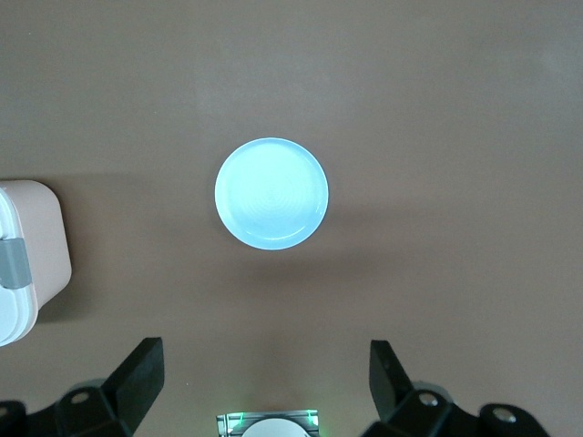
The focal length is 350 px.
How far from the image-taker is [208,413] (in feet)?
2.236

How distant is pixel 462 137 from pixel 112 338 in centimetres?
70.9

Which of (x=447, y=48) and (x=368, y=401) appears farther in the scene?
(x=368, y=401)

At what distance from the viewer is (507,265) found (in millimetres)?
632

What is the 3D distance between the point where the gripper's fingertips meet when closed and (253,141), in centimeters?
43.4

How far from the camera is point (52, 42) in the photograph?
0.533 m

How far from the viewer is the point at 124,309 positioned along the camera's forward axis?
63.0 centimetres

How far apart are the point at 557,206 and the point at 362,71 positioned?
1.360 ft

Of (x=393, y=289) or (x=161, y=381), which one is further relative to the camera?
(x=393, y=289)

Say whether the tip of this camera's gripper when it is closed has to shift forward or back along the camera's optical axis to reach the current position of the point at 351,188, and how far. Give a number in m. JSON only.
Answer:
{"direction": "forward", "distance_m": 0.430}

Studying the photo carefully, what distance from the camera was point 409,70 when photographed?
1.825 feet

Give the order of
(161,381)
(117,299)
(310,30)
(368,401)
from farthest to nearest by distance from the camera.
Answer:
1. (368,401)
2. (117,299)
3. (310,30)
4. (161,381)

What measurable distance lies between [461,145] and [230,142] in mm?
381

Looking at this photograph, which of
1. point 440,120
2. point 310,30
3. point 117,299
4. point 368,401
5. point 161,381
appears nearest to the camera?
point 161,381

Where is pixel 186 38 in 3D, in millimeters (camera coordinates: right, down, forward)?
(-165, -278, 537)

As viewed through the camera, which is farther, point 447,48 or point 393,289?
point 393,289

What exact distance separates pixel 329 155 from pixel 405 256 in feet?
0.737

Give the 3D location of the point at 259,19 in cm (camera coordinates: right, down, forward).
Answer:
(-5.3, -30.6, 53.4)

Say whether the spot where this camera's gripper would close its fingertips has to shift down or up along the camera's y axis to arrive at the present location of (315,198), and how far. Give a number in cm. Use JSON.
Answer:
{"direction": "up", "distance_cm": 9.6}

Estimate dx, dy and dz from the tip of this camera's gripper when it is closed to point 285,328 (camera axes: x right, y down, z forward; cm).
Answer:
(-0.4, 13.9, 48.3)

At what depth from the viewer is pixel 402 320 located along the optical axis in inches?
25.57

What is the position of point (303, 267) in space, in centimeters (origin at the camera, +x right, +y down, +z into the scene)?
(1.8, 8.3, 62.2)

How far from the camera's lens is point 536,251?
628 millimetres

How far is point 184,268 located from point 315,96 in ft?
1.196

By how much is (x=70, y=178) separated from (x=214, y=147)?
24.5 centimetres

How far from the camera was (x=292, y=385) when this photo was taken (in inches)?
26.50

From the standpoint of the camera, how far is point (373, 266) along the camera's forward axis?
0.625m
